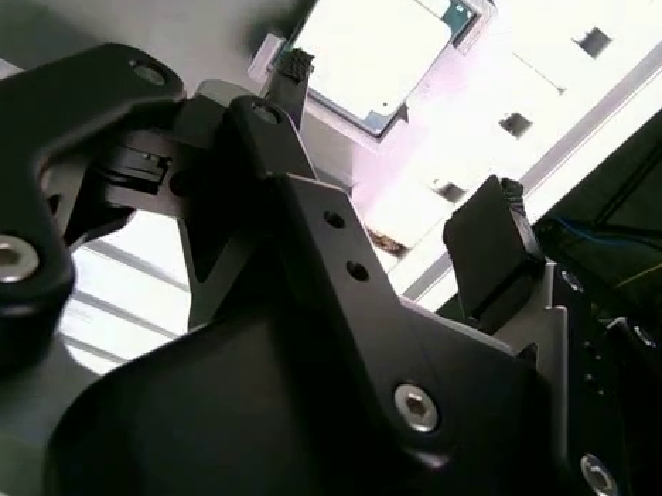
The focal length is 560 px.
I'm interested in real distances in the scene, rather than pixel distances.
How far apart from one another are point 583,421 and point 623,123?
0.575ft

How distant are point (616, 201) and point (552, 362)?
4.065 ft

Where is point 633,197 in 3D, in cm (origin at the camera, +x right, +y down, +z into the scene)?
(65.3, -11.0, 118.9)

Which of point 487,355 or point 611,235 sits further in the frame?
point 611,235

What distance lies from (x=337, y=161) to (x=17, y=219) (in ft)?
0.577

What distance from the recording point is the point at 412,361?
7.5cm

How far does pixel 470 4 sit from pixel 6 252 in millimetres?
163

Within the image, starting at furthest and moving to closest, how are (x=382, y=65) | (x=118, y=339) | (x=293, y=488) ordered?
(x=118, y=339)
(x=382, y=65)
(x=293, y=488)

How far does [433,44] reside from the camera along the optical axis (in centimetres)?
18.9

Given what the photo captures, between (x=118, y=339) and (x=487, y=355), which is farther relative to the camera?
(x=118, y=339)

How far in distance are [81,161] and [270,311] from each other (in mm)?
39

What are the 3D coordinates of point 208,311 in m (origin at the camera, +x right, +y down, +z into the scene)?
(-0.024, 0.013, 0.111)

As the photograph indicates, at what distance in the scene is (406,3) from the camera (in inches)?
7.13

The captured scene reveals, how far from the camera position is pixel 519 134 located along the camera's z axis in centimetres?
22.8

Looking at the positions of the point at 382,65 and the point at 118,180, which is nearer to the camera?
the point at 118,180

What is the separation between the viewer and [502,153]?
23.3cm

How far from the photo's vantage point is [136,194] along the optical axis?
111 millimetres

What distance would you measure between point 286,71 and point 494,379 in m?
0.098

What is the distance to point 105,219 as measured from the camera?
0.368 feet

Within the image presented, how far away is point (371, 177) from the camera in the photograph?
0.795 ft

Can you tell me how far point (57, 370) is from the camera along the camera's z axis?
2.62 inches

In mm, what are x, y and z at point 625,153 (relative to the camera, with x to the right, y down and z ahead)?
(600, -193, 1122)

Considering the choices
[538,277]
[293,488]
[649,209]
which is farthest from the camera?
[649,209]
